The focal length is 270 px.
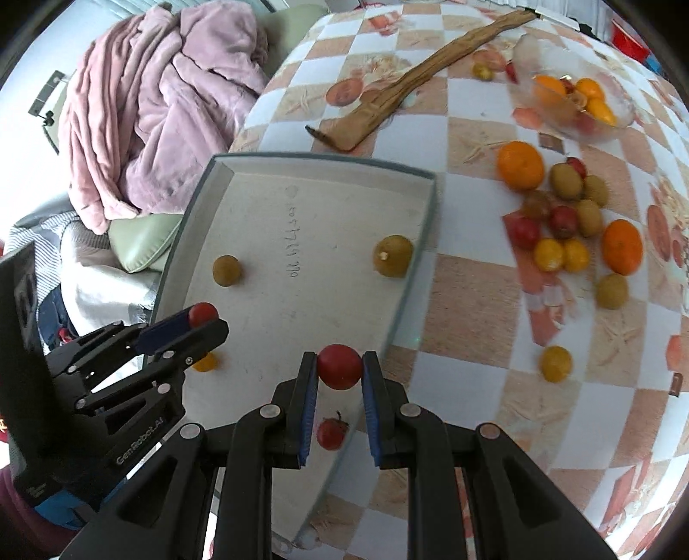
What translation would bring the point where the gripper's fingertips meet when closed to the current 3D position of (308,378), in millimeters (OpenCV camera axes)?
(-12, -6, -35)

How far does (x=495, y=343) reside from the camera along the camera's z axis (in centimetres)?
14.6

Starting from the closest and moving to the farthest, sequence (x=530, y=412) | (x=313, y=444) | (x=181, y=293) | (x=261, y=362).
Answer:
(x=530, y=412) < (x=313, y=444) < (x=261, y=362) < (x=181, y=293)

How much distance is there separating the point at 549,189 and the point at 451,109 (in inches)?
4.34

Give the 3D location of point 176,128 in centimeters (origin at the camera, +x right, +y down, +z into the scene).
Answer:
(-32.4, -33.4, 38.1)

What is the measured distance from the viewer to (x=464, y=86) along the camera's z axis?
17.6 cm

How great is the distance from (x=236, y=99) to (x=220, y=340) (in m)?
0.50

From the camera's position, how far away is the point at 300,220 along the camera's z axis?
0.672ft

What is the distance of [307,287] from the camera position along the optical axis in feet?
0.63

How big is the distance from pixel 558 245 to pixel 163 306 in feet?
1.08

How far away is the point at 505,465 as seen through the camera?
0.05 metres

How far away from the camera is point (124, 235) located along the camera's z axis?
1.660 ft

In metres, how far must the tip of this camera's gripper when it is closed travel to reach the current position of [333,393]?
0.06

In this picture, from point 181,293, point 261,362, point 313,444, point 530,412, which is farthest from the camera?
point 181,293

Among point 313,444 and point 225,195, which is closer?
point 313,444

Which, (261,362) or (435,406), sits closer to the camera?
(435,406)

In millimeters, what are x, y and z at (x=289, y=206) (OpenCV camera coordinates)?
(-40, -74, 211)

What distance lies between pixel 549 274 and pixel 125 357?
0.29 m

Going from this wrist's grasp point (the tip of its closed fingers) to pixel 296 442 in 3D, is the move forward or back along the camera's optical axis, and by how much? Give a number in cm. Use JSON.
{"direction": "back", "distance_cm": 6.3}

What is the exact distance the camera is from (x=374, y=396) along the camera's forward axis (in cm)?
8.4

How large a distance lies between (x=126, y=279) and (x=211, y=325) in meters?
0.61

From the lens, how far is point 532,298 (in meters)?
0.14

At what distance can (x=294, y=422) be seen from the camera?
0.237 feet

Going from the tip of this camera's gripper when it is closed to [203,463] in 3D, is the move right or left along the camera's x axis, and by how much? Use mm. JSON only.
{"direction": "left", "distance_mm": 39}

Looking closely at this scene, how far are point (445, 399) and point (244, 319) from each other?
16.5cm

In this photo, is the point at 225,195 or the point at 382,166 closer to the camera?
the point at 382,166

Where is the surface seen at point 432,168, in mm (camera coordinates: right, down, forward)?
(73, -98, 179)
